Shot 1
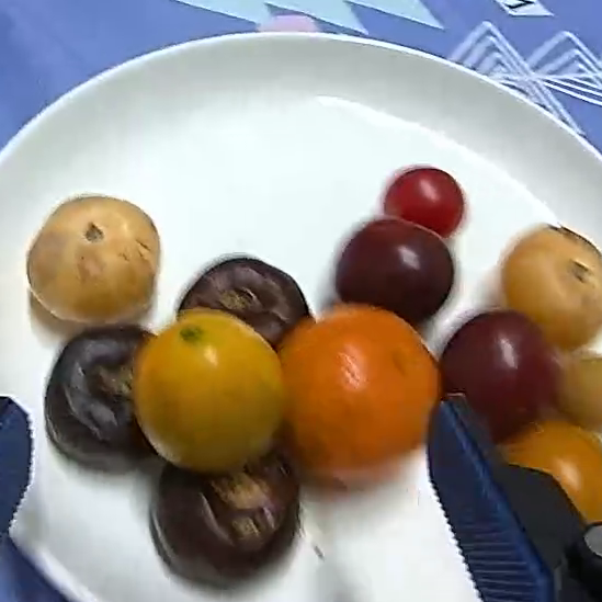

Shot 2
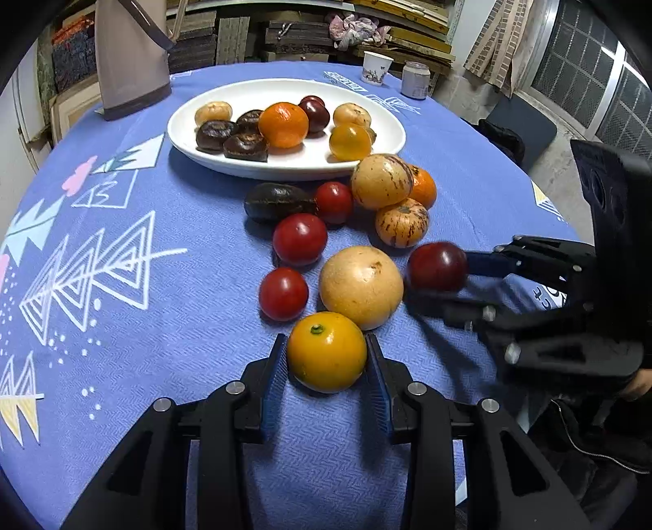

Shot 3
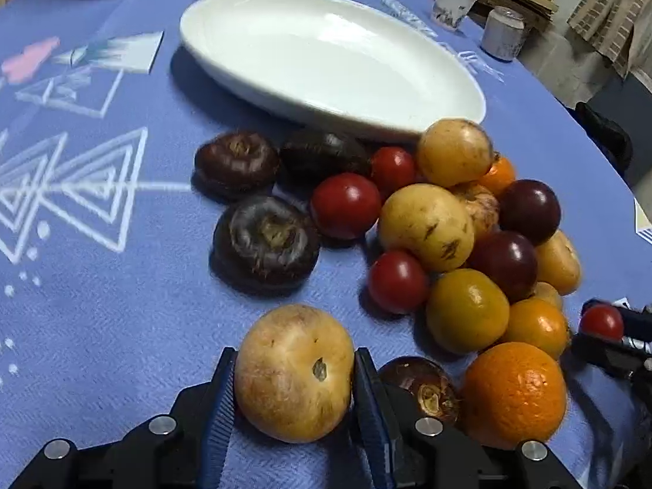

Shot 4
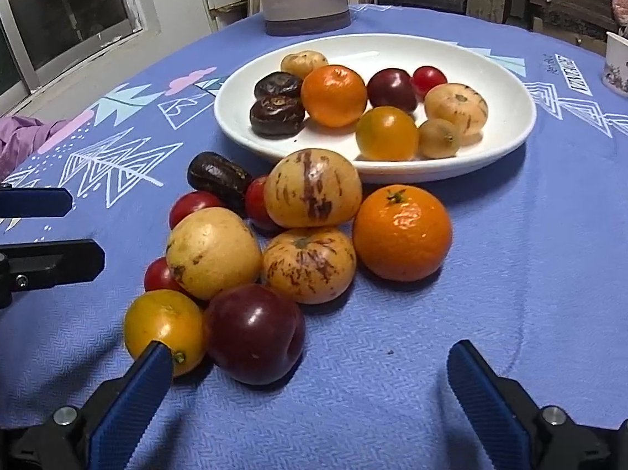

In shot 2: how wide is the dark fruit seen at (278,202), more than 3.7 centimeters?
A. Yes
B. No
B. No

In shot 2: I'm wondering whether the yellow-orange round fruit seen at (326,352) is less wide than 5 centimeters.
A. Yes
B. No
A. Yes

